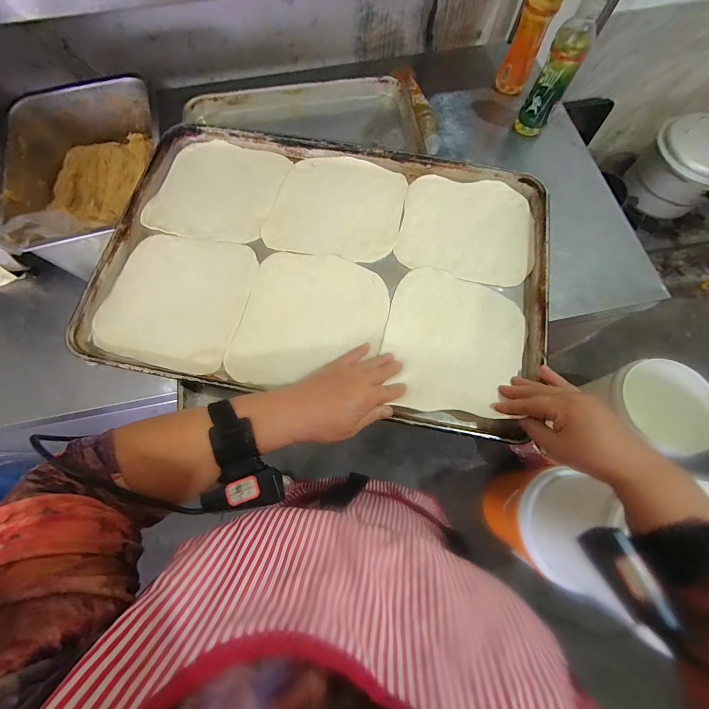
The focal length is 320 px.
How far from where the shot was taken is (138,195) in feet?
1.542

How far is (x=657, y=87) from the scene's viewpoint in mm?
1066

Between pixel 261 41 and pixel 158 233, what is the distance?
0.666 metres

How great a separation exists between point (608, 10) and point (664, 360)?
92.3 centimetres

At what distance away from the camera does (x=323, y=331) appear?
42.2 centimetres

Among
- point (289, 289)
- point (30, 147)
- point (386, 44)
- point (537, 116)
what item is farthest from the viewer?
point (386, 44)

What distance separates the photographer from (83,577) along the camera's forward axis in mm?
195

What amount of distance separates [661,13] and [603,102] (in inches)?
7.81

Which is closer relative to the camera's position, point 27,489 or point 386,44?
point 27,489

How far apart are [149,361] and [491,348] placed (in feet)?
1.486

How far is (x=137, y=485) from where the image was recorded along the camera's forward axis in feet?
0.868

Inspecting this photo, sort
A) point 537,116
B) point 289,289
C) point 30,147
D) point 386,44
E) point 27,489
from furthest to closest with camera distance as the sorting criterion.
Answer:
point 386,44, point 537,116, point 30,147, point 289,289, point 27,489

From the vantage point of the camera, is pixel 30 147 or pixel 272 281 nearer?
pixel 272 281

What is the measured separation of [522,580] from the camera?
1.151m

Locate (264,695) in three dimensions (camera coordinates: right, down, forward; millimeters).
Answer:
(-45, 169, 157)

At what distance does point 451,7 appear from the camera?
0.788m

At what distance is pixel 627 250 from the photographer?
2.110ft

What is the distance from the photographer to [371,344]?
0.417 meters

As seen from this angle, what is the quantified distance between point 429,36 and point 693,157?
0.914 m

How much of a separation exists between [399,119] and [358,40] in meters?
0.417

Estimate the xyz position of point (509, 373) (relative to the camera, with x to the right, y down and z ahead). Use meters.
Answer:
(0.200, 0.024, 0.409)

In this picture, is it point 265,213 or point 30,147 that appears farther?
point 30,147

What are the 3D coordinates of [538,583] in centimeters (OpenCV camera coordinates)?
(64.7, 80.7, 111.4)
